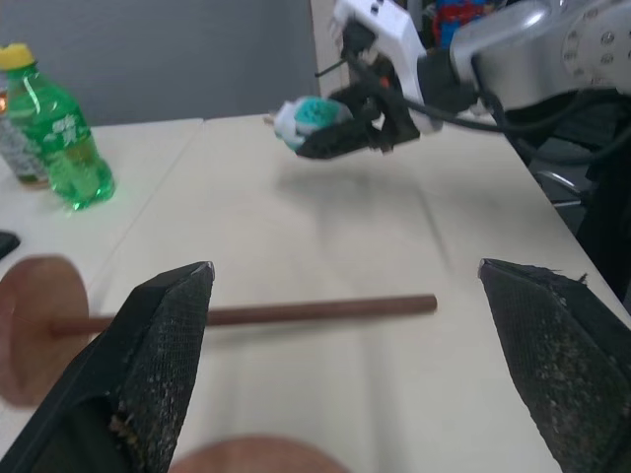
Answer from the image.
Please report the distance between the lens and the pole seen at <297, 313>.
10.0 inches
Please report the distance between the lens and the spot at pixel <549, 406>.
2.9 inches
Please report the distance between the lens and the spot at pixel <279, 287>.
11.8 inches
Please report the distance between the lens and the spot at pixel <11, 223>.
16.9 inches
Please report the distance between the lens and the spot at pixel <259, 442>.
7.7 inches
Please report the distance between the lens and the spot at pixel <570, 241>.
11.9 inches
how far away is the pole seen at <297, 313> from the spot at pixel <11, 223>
14.9 inches
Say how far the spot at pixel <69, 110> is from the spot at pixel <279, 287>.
11.7 inches
